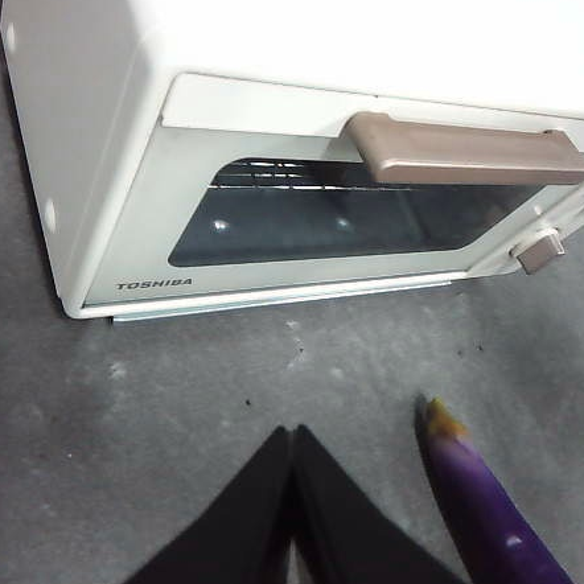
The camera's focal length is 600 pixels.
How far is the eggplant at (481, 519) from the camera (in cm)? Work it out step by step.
Physical size ≈ 4.5 cm
Endpoints: (452, 540), (510, 500)
Size in pixels = √((510 − 452)² + (540 − 500)²) = 70 px
Distance from the camera = focal length × physical size ÷ size in pixels = 600 × 4.5 ÷ 70 = 38.6 cm
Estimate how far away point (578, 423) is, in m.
0.496
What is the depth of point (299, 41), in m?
0.205
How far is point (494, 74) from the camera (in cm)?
25.8
